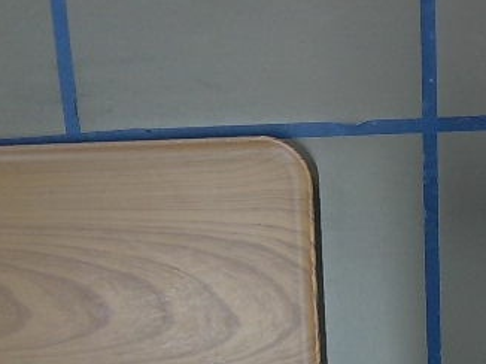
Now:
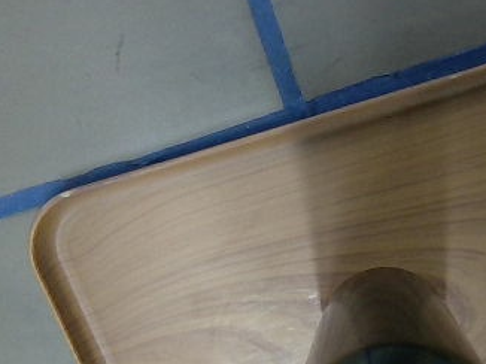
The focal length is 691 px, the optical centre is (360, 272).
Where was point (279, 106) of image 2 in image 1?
[62, 131]
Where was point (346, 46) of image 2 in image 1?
[117, 103]
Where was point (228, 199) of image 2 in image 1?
[12, 186]
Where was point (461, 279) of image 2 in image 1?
[168, 289]
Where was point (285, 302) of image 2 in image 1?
[36, 272]
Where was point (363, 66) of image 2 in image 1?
[126, 119]
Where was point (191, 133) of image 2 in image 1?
out of view
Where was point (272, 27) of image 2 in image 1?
[69, 78]
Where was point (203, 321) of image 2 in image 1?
out of view
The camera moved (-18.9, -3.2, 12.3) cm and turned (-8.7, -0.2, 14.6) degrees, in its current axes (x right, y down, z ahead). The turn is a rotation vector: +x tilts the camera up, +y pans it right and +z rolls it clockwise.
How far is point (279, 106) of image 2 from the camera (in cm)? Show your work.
Same point in image 1: (62, 131)
Lens distortion: small
Corrected for the turn = (62, 131) rotated by (8.7, 0.2, -14.6) degrees = (14, 103)
Parallax in x = 14 - 279 = -265 px
Pixels from centre = 14 - 360 = -346 px
Depth = (focal length * move right - pixels from centre * move ahead) / parallax = (691 * (-18.9) - (-346) * 12.3) / (-265) = (-13059.9 - (-4255.8)) / (-265) = -8804.1 / (-265) = 33.2 cm
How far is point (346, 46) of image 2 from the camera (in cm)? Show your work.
Same point in image 1: (117, 103)
Lens distortion: small
Corrected for the turn = (117, 103) rotated by (8.7, 0.2, -14.6) degrees = (59, 59)
Parallax in x = 59 - 346 = -287 px
Pixels from centre = 59 - 360 = -301 px
Depth = (focal length * move right - pixels from centre * move ahead) / parallax = (691 * (-18.9) - (-301) * 12.3) / (-287) = (-13059.9 - (-3702.3)) / (-287) = -9357.6 / (-287) = 32.6 cm
